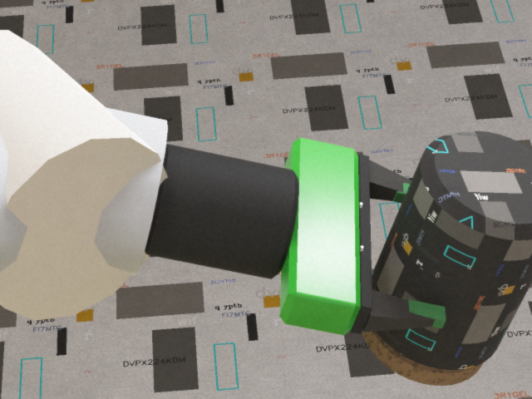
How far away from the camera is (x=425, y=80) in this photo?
2.607 metres

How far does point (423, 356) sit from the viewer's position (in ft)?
2.890

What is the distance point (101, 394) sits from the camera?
6.940ft

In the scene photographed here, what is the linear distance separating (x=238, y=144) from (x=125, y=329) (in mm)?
423

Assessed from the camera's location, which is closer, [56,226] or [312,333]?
[56,226]

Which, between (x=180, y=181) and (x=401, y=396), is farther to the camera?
(x=401, y=396)

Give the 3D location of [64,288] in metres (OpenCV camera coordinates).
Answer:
(-0.104, 0.046, 0.830)

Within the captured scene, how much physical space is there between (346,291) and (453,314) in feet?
0.217

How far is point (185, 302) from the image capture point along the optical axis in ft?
7.345

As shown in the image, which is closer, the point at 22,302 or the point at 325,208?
the point at 22,302

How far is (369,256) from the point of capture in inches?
33.66

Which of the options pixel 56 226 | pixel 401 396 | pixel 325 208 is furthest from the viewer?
pixel 401 396

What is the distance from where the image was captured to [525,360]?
7.020 ft

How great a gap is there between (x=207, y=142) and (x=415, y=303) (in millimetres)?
1671

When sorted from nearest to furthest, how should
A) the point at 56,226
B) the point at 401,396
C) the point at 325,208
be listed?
the point at 56,226 < the point at 325,208 < the point at 401,396

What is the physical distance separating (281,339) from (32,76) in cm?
138.2

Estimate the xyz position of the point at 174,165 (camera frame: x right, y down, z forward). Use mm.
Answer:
(-48, -18, 839)

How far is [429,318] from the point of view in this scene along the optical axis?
84.3 cm

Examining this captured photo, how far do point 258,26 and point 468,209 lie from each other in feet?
6.373

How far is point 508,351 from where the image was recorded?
2153 millimetres

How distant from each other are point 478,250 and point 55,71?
24.1 centimetres

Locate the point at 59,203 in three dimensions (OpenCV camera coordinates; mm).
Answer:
(-102, 2, 795)

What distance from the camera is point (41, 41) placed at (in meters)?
2.719
